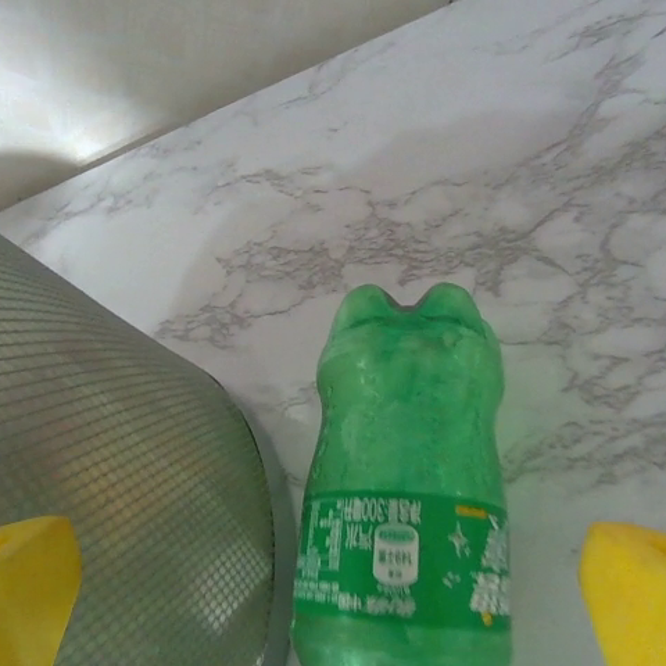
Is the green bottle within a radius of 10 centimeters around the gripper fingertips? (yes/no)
yes
